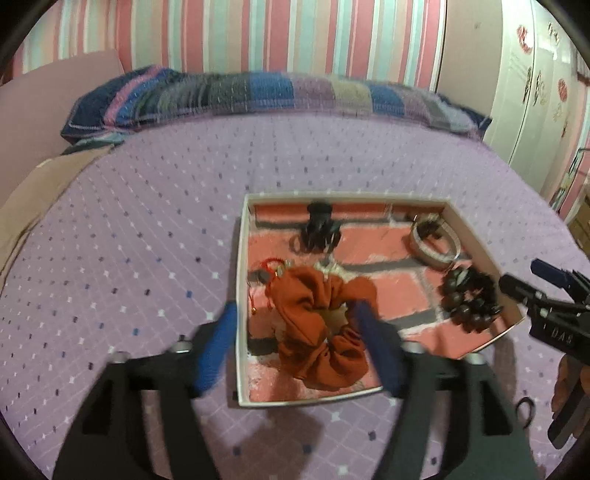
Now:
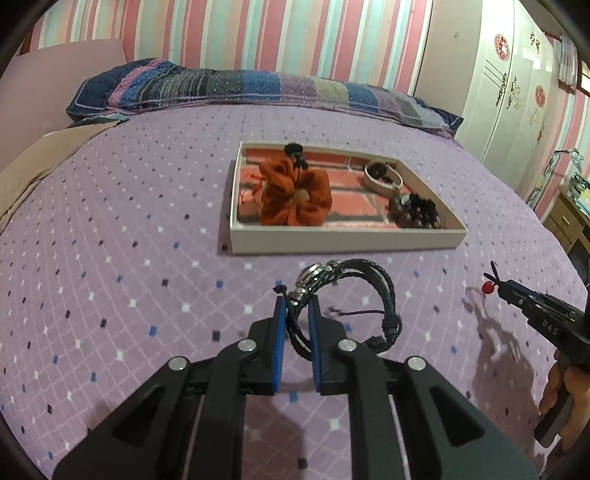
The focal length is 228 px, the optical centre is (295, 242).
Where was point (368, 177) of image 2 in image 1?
[416, 242]
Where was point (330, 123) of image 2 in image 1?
[355, 137]
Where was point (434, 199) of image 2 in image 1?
[491, 267]
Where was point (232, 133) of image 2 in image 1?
[238, 165]
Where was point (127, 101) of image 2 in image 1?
[123, 119]
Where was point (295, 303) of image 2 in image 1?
out of view
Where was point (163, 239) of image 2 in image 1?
hidden
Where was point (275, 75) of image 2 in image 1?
[287, 76]
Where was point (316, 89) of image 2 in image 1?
[335, 92]
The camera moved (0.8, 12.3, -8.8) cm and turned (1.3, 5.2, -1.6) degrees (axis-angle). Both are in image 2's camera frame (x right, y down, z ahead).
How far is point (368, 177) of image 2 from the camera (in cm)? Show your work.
Same point in image 1: (416, 242)
Lens distortion: too large to triangulate
Estimated depth: about 36.5 cm
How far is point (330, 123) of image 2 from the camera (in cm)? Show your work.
Same point in image 1: (355, 137)
Lens distortion: too large to triangulate
Estimated depth: about 70.3 cm
